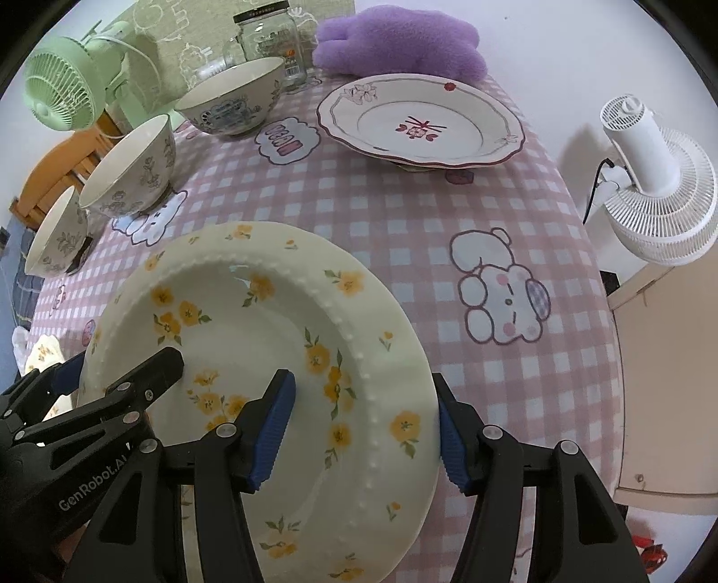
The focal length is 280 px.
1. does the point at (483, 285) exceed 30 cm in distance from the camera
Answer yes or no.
No
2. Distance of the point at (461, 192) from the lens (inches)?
7.2
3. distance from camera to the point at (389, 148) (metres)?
0.198
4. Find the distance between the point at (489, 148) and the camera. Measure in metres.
0.175
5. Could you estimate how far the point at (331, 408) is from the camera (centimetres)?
11.3
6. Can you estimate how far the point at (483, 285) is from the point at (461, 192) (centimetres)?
7.7
